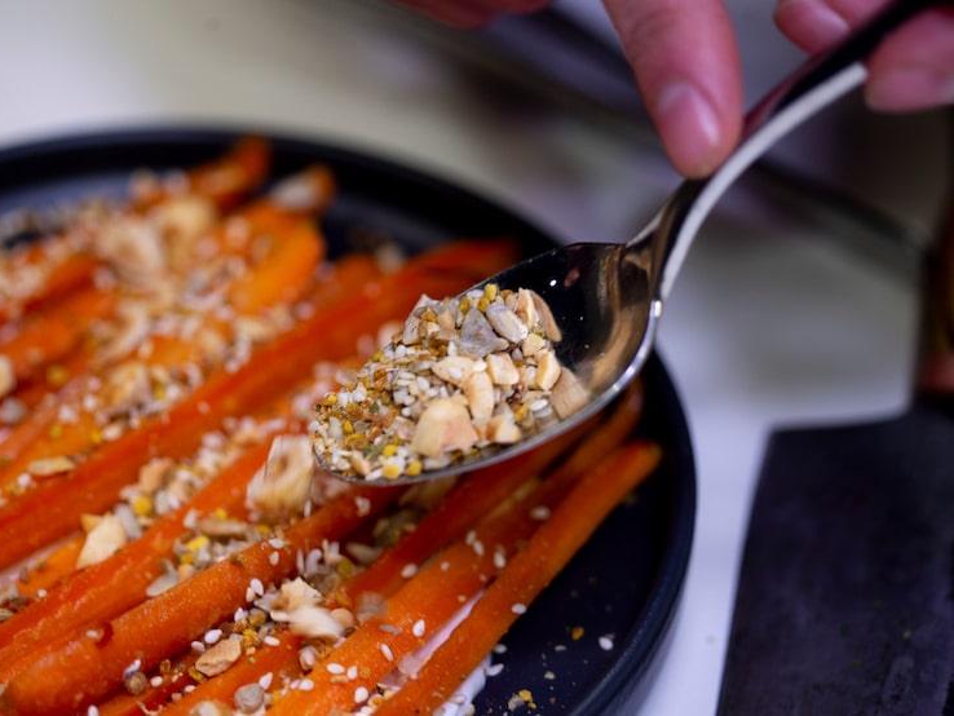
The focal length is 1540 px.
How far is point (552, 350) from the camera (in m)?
0.282
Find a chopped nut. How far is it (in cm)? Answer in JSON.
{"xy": [283, 476], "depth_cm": 29.2}
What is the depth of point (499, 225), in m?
0.360
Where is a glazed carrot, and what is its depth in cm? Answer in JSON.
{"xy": [176, 613], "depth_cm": 27.3}
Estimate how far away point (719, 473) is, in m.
0.347
